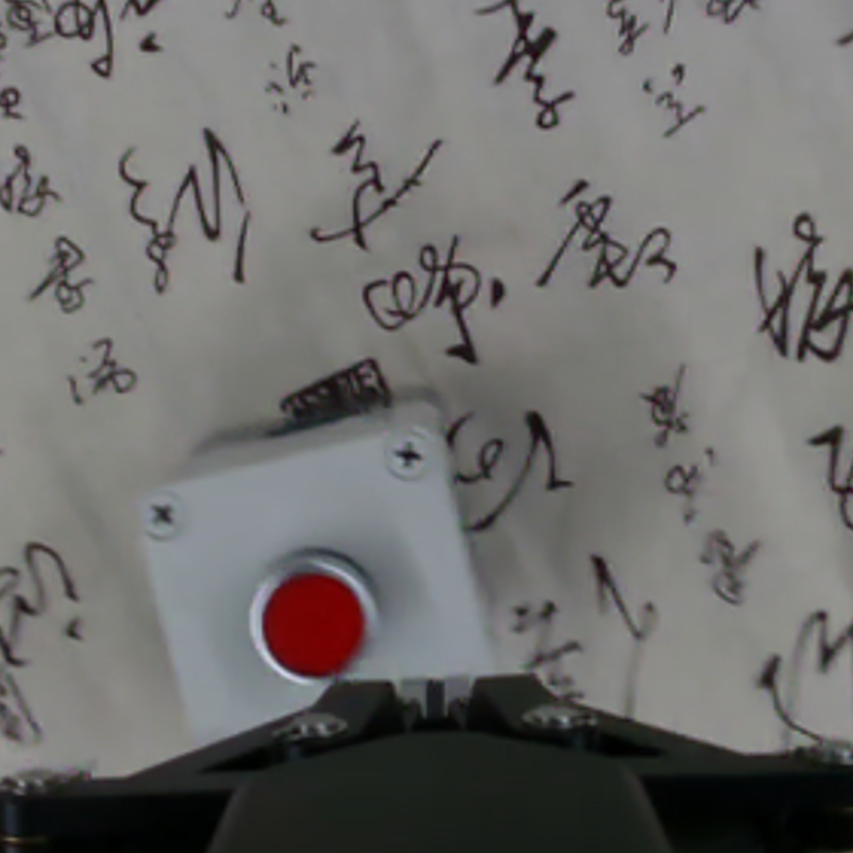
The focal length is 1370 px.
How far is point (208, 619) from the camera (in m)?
0.32
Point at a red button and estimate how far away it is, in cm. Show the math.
Location: (315, 610)
Endpoints: (313, 574), (313, 677)
Size in pixels = 677 − 574 = 103 px
Actual size ≈ 2.3 cm
Distance = focal length × actual size ÷ size in pixels = 1370 × 2.3 ÷ 103 = 30.6 cm
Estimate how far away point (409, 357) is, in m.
0.40
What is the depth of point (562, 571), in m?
0.40
